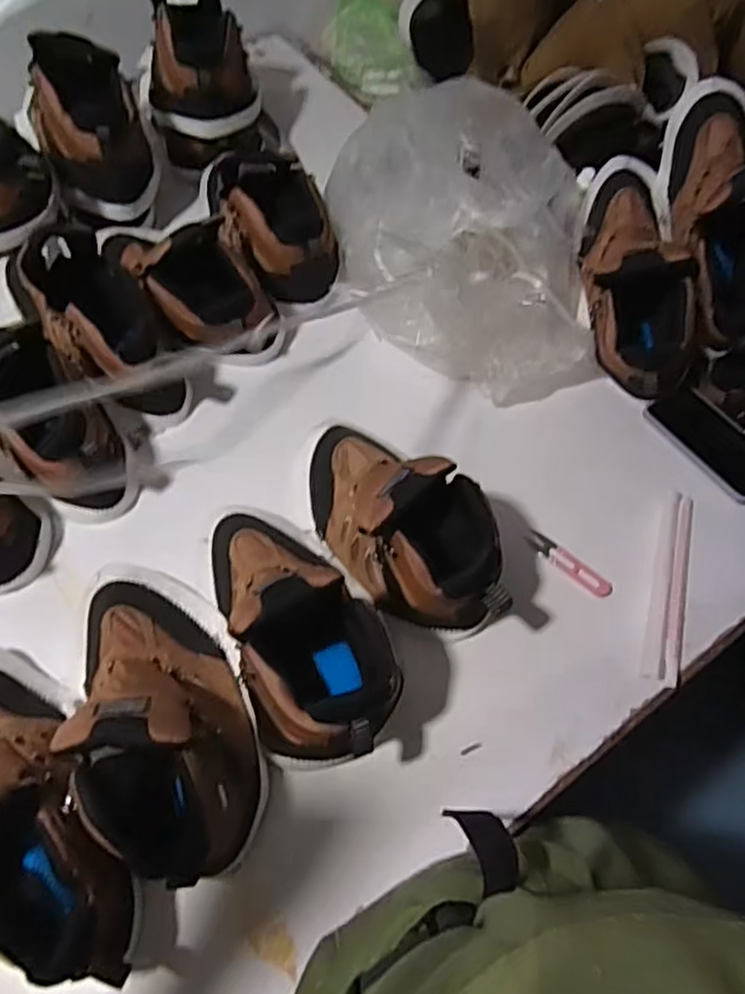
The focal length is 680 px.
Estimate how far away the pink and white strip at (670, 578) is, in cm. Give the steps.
Opposite edges: (682, 494), (657, 682)
Physical size across the line of sight ≈ 19.9 cm
Apparent size = √((682 − 657)² + (682 − 494)²) = 190 px
Depth = focal length × physical size / apparent size = 680 × 19.9 / 190 = 71.2 cm
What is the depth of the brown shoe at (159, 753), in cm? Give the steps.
Opposite edges: (98, 588), (230, 871)
Physical size across the line of sight ≈ 26.5 cm
Apparent size = √((230 − 98)² + (871 − 588)²) = 312 px
Depth = focal length × physical size / apparent size = 680 × 26.5 / 312 = 57.8 cm
